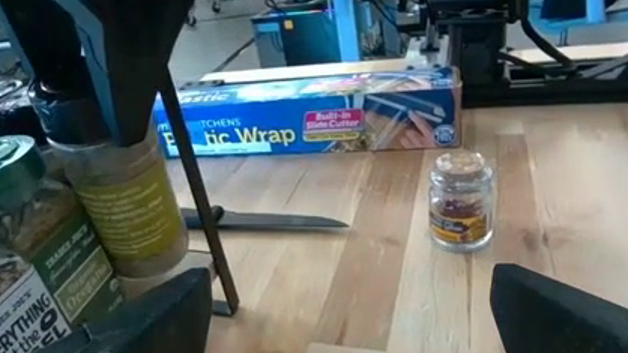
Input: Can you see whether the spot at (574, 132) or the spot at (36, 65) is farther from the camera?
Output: the spot at (574, 132)
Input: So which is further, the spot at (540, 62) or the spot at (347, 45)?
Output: the spot at (347, 45)
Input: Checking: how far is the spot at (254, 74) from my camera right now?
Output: 73.0 centimeters
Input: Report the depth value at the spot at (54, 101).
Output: 19.6 centimeters
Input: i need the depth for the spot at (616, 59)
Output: 50.6 centimeters
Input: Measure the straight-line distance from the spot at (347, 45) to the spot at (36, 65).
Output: 202.6 centimeters
